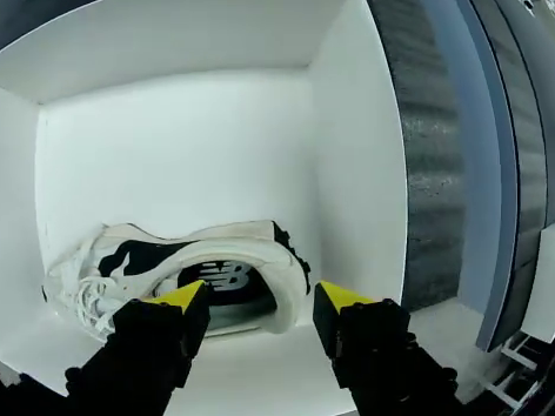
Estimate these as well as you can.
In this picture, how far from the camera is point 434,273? About 299 mm.
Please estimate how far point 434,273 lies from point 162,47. About 429 mm.
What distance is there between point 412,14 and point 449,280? About 434 mm.
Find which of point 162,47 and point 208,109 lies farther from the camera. Point 208,109.
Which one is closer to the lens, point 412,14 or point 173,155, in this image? Point 173,155.
